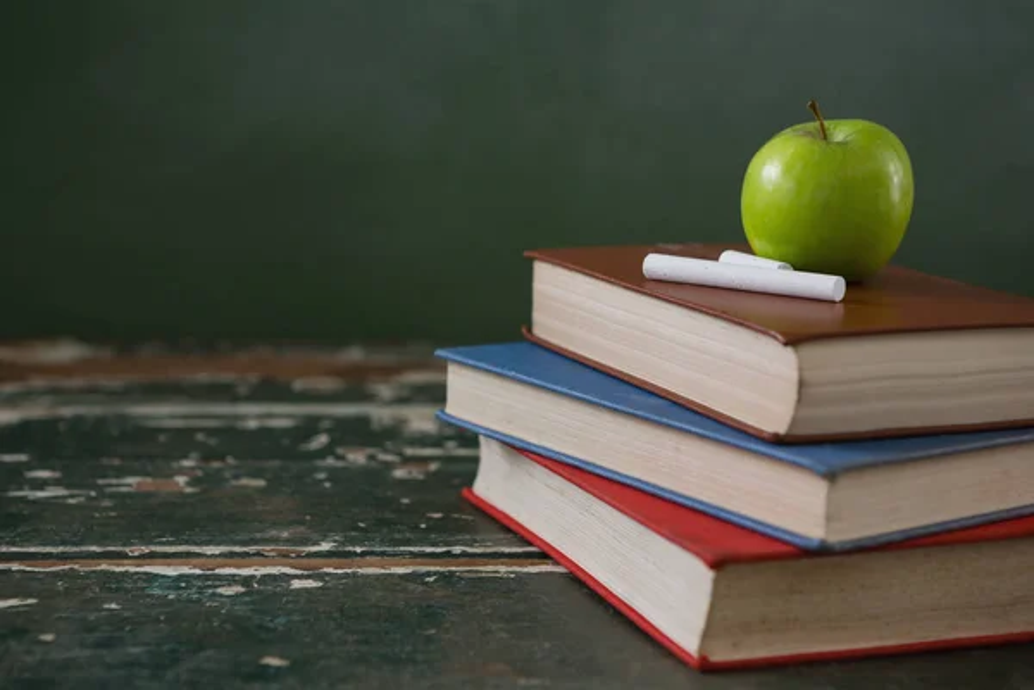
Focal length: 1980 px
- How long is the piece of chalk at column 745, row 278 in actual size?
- 8.1 centimetres.
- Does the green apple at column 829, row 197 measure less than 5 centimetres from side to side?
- No.
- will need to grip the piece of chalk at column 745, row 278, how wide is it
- 0.9 centimetres.
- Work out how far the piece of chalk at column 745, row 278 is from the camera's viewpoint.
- 77.8 centimetres.
